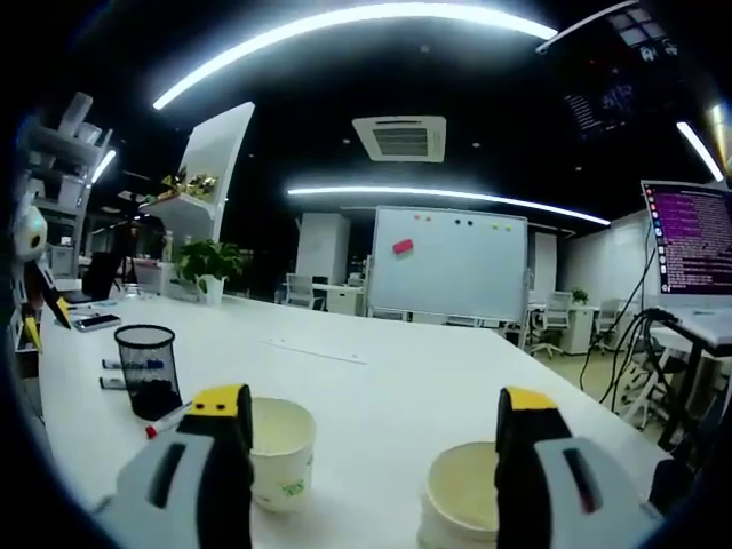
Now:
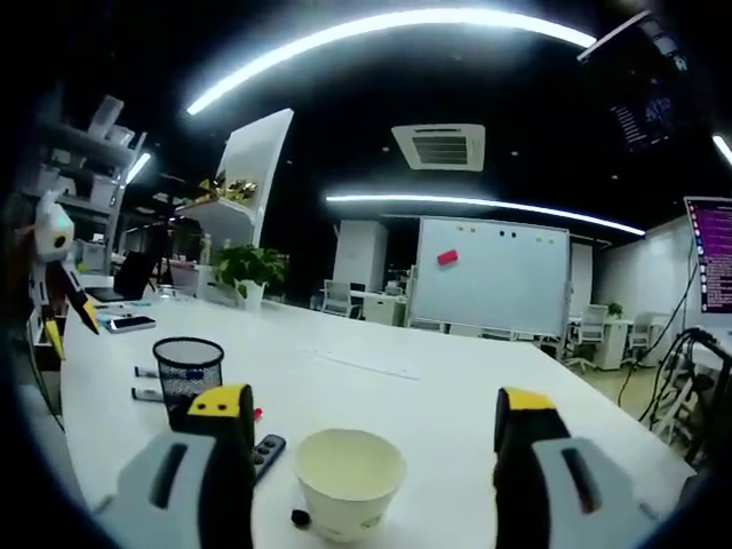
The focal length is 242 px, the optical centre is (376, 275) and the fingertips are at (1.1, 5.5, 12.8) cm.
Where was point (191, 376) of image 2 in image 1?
[151, 365]
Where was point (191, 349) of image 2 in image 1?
[148, 334]
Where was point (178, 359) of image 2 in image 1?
[135, 341]
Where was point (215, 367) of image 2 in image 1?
[166, 348]
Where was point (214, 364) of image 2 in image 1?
[165, 344]
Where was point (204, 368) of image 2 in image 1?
[157, 350]
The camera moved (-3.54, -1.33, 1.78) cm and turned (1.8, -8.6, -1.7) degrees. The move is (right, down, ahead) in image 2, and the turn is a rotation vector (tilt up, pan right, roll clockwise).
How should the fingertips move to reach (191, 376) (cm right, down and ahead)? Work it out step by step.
Match in image 1: (151, 365)
Lens distortion: too large to triangulate
Estimated depth: about 16.4 cm
Right of the camera: about -17.7 cm
Down from the camera: about 9.7 cm
From the fingertips = (right, down, depth) - fingertips = (-17.7, 9.7, 16.4) - (1.1, 5.5, 12.8) = (-18.8, 4.2, 3.6) cm
Is that point where the fingertips would close? no
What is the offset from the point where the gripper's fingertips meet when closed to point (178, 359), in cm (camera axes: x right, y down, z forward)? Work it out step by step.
Match in image 1: (135, 341)
Lens distortion: too large to triangulate
Estimated depth: about 20.2 cm
Right of the camera: about -23.7 cm
Down from the camera: about 10.1 cm
From the fingertips = (right, down, depth) - fingertips = (-23.7, 10.1, 20.2) - (1.1, 5.5, 12.8) = (-24.8, 4.6, 7.4) cm
Is that point where the fingertips would close? no
